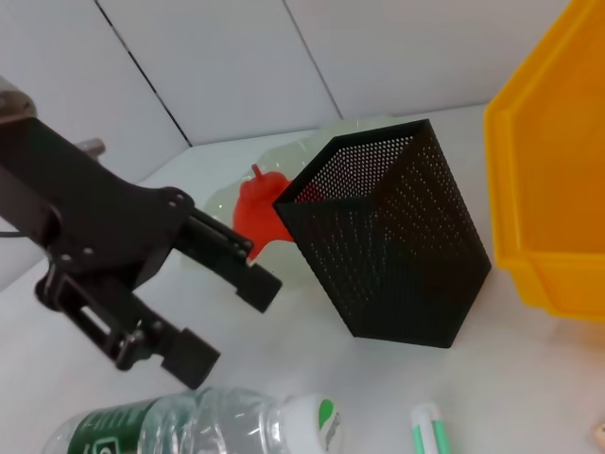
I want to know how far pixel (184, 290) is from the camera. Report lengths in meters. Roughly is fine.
0.56 meters.
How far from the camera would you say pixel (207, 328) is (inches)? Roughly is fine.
19 inches.
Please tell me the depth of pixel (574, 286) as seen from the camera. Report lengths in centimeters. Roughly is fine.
25 centimeters.
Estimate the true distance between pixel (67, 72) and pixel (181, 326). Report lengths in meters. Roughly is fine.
0.59 meters.
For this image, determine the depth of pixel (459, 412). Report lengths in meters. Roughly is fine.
0.29 meters.
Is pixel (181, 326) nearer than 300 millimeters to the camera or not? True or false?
False.
